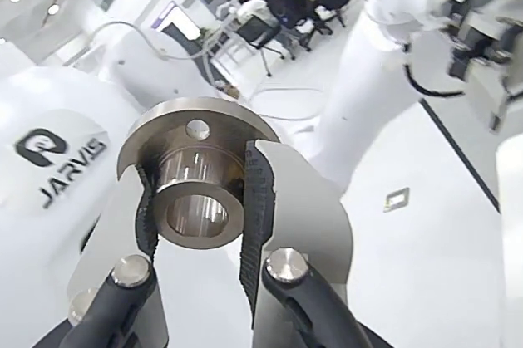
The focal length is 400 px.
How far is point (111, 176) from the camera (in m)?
0.304
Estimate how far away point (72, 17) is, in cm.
601.2
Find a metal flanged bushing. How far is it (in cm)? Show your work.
Location: (189, 145)
Edges: (163, 236), (218, 99)
Size in pixels = √((218 − 163)² + (236 − 99)²) = 148 px
Real size ≈ 4.7 cm
Depth = focal length × real size ÷ size in pixels = 400 × 4.7 ÷ 148 = 12.7 cm
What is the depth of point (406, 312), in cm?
139.9
